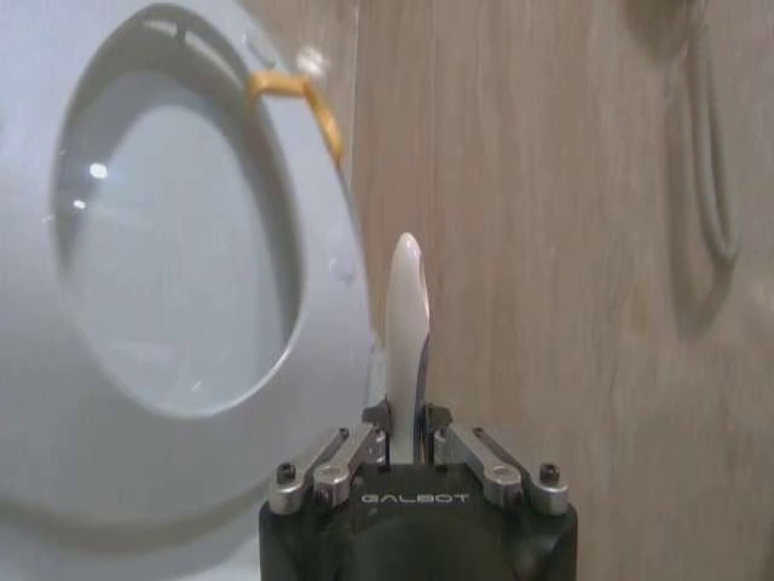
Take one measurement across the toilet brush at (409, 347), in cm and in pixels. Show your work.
Actual size: about 2.3 cm
Edge pixels: (386, 347), (428, 347)
Size in pixels = 428 - 386 = 42 px
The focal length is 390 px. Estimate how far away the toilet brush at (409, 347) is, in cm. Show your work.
Depth = focal length * actual size / size in pixels = 390 * 2.3 / 42 = 21.4 cm
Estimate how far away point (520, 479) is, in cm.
13.3
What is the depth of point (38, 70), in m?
0.271
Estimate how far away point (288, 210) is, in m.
0.420
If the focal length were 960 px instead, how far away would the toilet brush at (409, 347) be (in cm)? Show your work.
Depth = focal length * actual size / size in pixels = 960 * 2.3 / 42 = 52.6 cm
